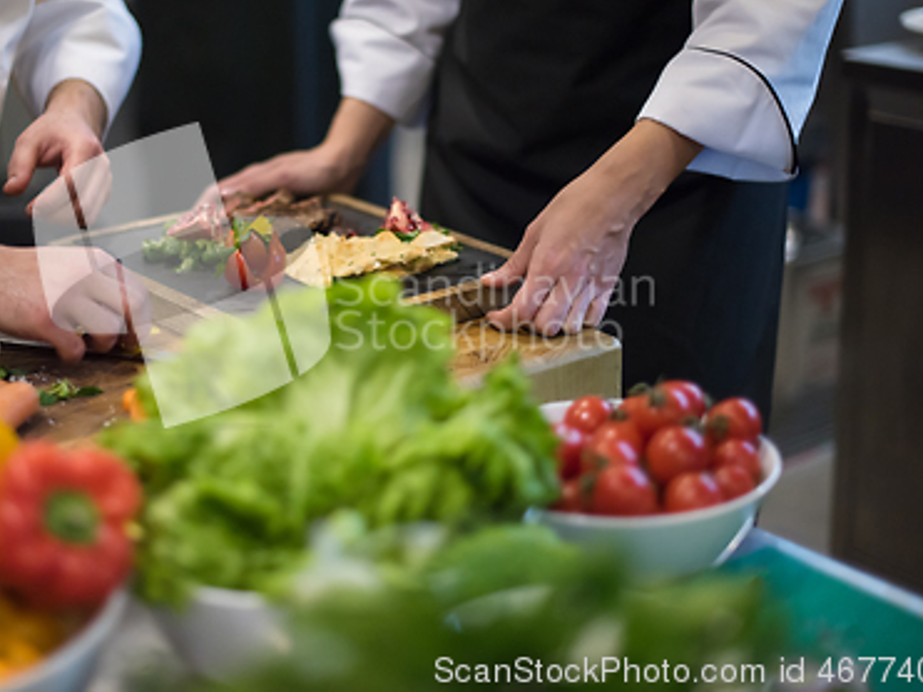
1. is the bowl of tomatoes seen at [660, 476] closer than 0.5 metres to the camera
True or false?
False
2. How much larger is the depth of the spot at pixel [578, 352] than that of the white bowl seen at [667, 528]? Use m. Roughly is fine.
Approx. 0.5 metres
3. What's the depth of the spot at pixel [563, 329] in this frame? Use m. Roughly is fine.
Approx. 1.7 metres
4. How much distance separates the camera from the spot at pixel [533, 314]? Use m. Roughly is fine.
Approx. 1.7 metres
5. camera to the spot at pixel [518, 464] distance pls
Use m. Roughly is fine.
Approx. 1.1 metres
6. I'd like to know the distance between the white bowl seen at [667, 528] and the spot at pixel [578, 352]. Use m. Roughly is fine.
Approx. 0.5 metres
